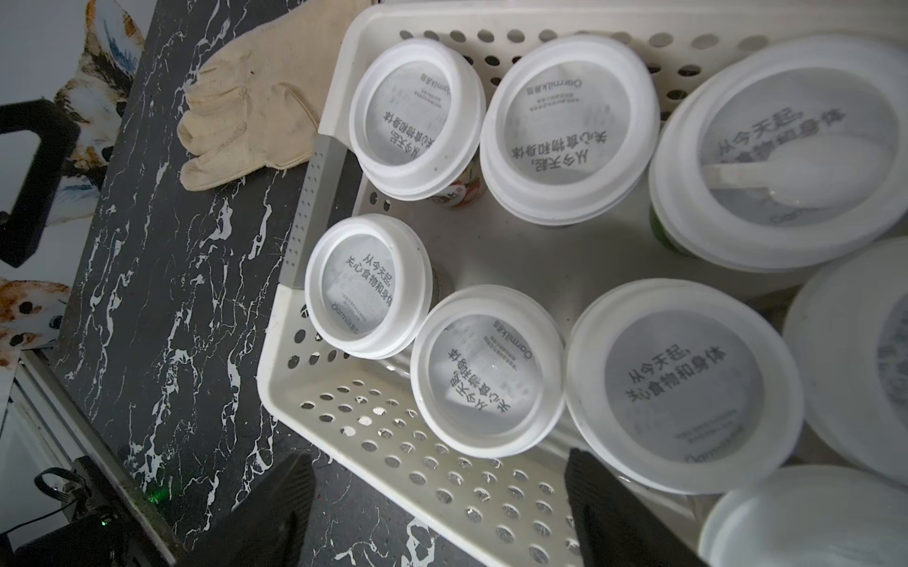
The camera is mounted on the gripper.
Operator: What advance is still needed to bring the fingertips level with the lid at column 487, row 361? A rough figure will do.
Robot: roughly 5 cm
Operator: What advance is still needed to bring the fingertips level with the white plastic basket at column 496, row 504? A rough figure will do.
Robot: roughly 3 cm
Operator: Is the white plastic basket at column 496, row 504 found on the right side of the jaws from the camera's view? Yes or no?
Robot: yes
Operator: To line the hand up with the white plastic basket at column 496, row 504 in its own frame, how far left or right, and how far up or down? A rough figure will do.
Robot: right 3 cm; down 7 cm
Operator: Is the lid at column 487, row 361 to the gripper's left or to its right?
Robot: right
